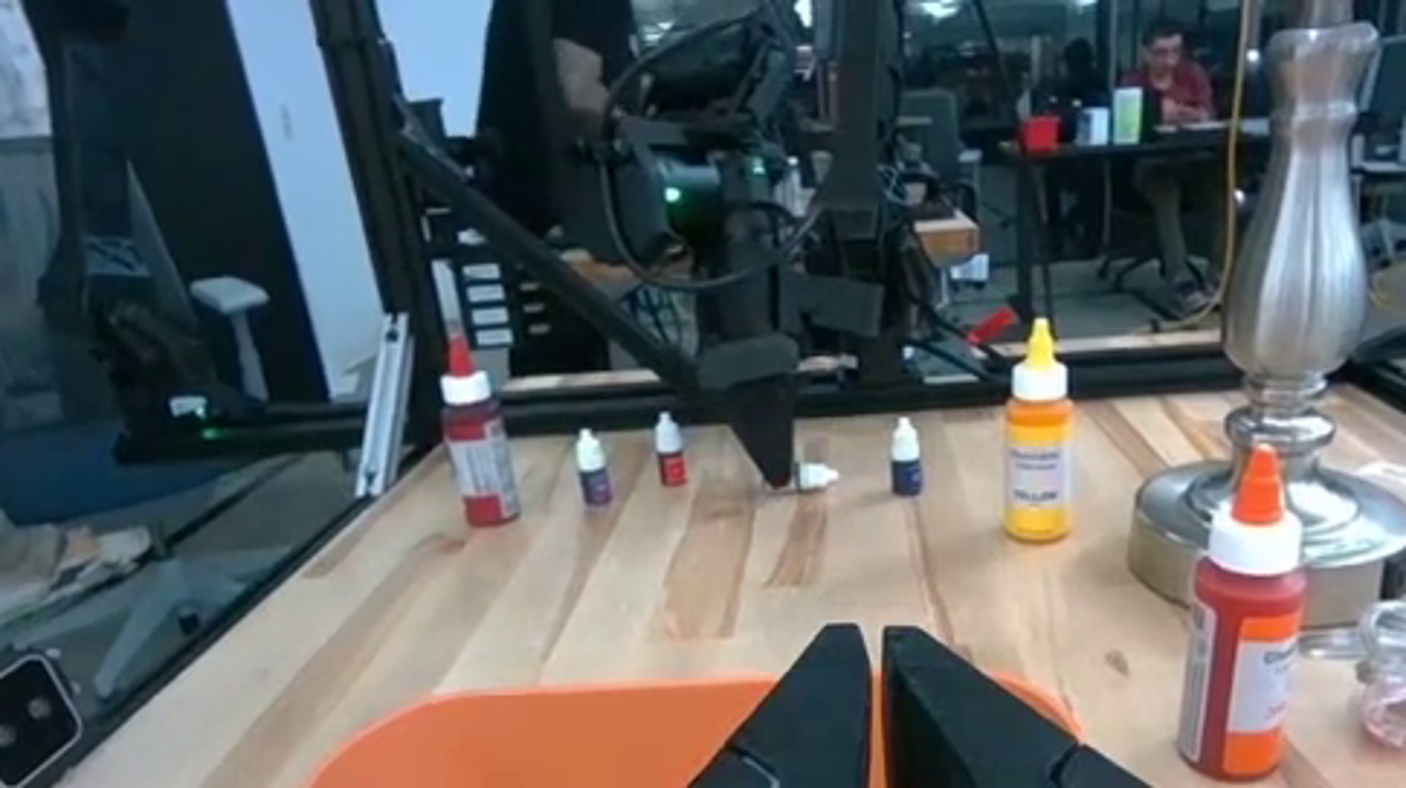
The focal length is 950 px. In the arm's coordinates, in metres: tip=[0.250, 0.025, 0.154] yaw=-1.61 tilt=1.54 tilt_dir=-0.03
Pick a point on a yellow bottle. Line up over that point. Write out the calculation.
Yellow bottle: at (1039, 496)
Spot straight below the gripper: below the picture
Error right in the picture ~ 0.101 m
Error up in the picture ~ 0.383 m
Picture right, in the arm's axes = (cos(yaw), sin(yaw)) = (cos(-1.61), sin(-1.61)) = (-0.039, -0.999)
Picture up, in the arm's axes = (-sin(yaw), cos(yaw)) = (0.999, -0.039)
Move = error right * picture right + error up * picture up = 0.101 * (-0.039, -0.999) + 0.383 * (0.999, -0.039) = (0.379, -0.116) m
Target = tip + move = (0.250, 0.025) + (0.379, -0.116) = (0.629, -0.091) m
Distance to move = sqrt(0.379**2 + (-0.116)**2) = 0.396 m
Lined up to begin with (within 0.02 m)? 0.396 >= 0.02, so no
